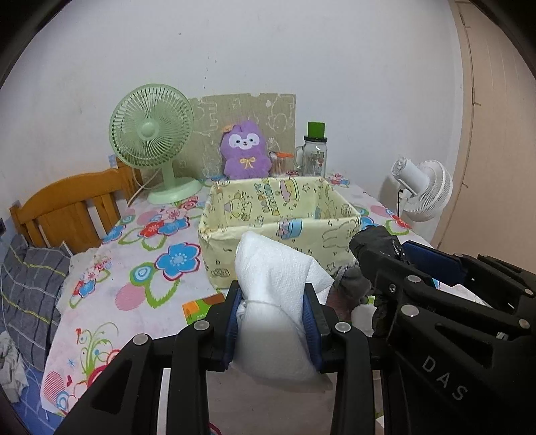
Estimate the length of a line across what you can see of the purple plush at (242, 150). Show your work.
Physical size ≈ 13.5 cm
Edges: (221, 154), (266, 147)
Size in pixels = √((266 − 221)² + (154 − 147)²) = 46 px
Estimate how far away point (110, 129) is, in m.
0.33
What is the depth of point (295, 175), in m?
0.65
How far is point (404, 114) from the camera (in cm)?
66.2
